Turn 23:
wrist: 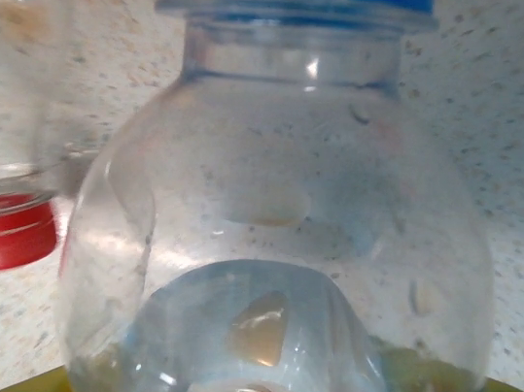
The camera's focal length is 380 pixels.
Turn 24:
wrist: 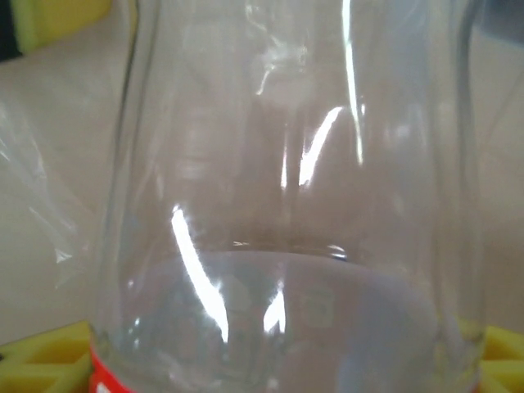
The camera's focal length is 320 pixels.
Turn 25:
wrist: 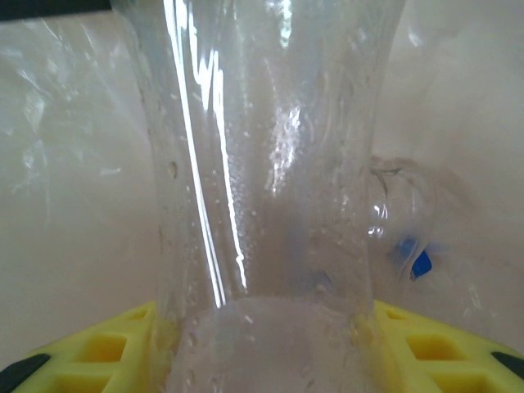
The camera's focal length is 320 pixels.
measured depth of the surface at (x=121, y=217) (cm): 38.0
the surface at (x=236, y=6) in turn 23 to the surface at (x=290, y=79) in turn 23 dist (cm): 3.2
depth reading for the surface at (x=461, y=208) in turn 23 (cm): 13.9
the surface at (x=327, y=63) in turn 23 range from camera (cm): 14.1
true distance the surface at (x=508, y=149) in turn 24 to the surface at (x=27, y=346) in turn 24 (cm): 41.8
